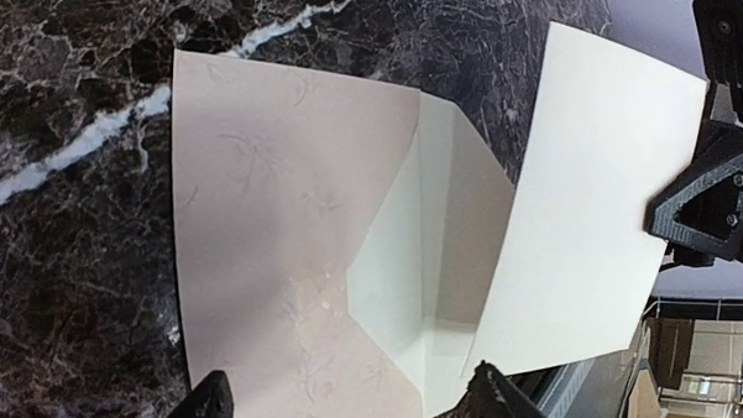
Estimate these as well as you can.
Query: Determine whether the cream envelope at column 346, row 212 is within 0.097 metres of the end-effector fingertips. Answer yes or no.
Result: Yes
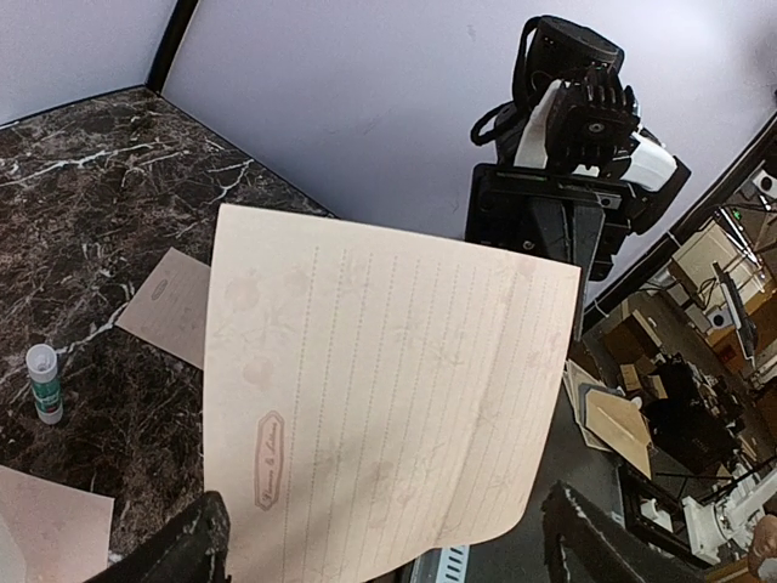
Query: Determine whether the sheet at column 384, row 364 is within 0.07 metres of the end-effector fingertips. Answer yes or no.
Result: Yes
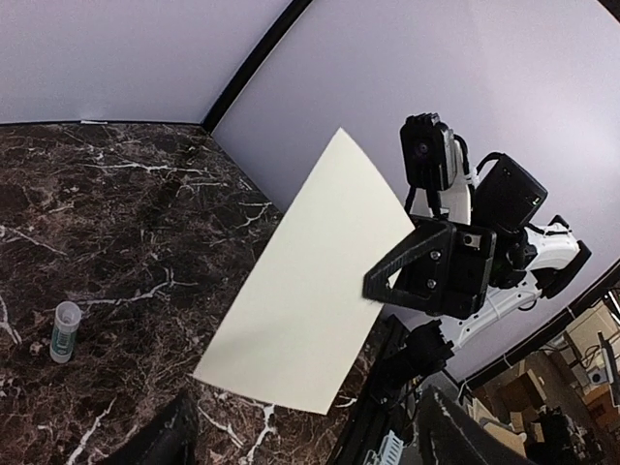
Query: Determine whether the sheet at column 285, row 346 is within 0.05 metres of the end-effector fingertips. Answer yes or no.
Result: No
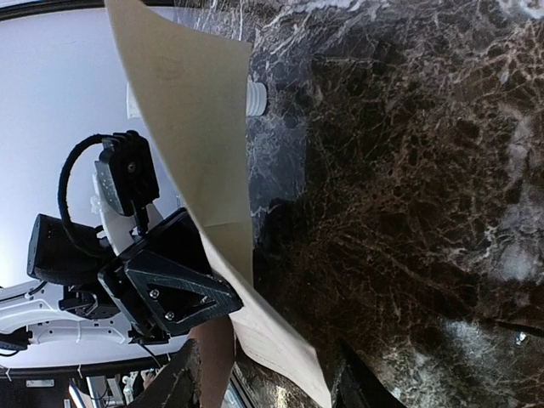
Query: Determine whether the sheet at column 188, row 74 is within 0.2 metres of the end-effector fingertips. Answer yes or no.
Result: Yes
